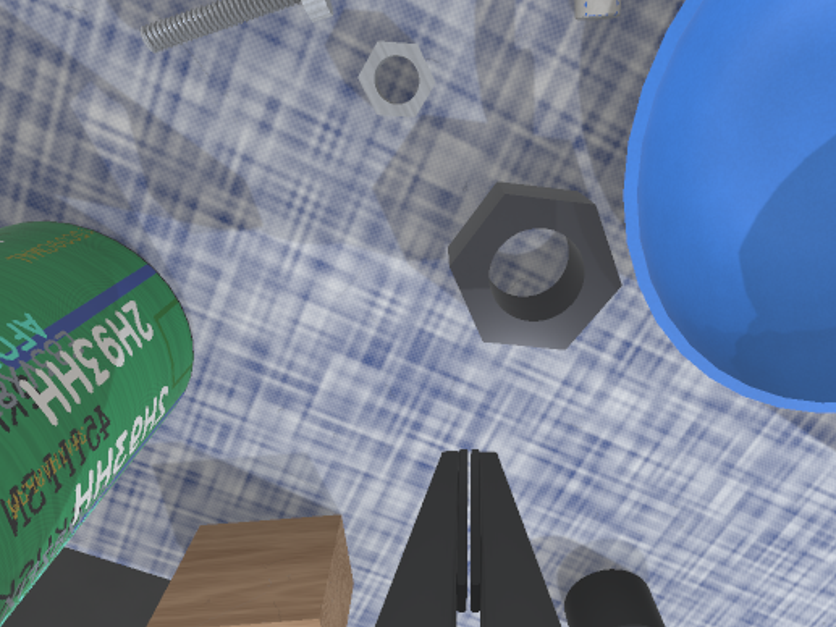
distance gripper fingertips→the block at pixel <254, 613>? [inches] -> 3.3 in.
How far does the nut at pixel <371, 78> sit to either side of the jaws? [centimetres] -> Left 2.4 cm.
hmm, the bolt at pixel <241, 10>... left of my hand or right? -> Left.
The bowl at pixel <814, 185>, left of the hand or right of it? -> Right.
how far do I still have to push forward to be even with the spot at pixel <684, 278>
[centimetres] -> 5.2 cm.
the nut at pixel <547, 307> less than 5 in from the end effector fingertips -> Yes.
